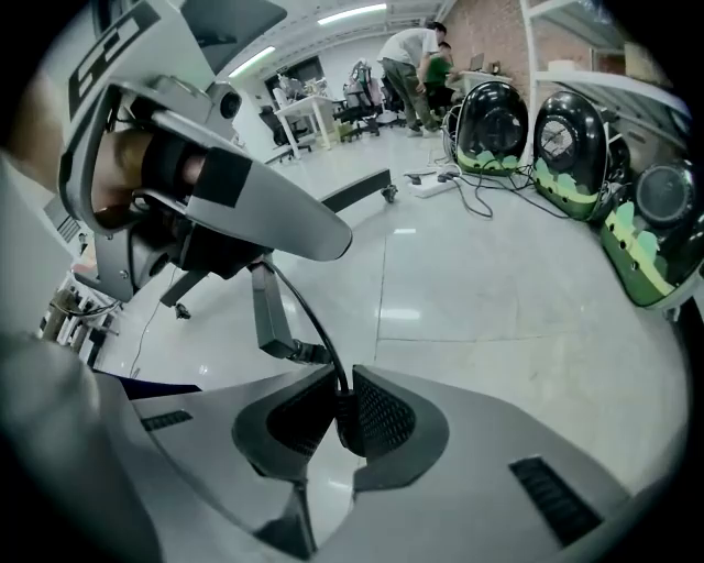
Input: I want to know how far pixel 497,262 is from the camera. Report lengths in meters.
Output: It's roughly 0.293 m from the lens.
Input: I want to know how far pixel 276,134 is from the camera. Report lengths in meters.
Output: It's roughly 2.206 m from the lens.
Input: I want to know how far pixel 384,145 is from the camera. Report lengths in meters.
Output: It's roughly 1.366 m from the lens.
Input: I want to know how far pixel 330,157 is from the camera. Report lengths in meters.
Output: It's roughly 1.512 m from the lens.
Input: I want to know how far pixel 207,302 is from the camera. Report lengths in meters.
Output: It's roughly 0.479 m from the lens.
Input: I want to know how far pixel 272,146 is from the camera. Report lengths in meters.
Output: It's roughly 3.682 m from the lens.
